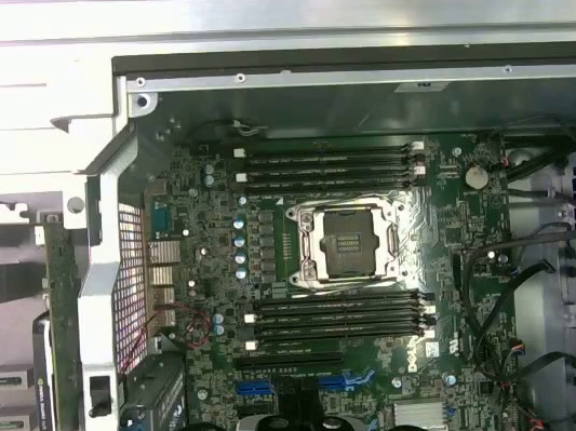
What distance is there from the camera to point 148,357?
0.31m

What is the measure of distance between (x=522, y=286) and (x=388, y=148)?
0.583ft

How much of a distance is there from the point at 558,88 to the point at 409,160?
0.419 ft

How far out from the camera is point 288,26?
0.39 meters

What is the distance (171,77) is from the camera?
8.48 inches

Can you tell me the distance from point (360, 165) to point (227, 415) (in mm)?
240

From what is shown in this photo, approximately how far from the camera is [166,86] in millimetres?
215

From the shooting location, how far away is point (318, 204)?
1.196 ft

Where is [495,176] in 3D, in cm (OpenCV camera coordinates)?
(18.1, -3.4, 37.7)

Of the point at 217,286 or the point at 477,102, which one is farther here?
the point at 217,286

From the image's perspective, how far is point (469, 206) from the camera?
374mm

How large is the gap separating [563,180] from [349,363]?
25.6cm

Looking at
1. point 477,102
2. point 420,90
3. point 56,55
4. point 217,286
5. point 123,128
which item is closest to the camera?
point 123,128

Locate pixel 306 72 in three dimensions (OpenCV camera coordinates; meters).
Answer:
(0.009, -0.072, 0.220)

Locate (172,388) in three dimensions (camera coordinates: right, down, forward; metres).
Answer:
(-0.084, 0.125, 0.298)

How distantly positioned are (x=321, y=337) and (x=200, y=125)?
19.8 cm

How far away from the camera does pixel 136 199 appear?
1.008ft

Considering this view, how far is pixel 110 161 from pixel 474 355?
1.068 feet

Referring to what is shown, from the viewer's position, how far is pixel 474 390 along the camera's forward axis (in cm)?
36.2

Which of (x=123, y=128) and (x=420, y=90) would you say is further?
(x=420, y=90)

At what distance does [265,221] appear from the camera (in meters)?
0.36

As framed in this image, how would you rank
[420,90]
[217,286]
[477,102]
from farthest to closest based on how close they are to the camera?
[217,286] → [477,102] → [420,90]

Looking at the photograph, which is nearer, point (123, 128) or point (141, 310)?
point (123, 128)
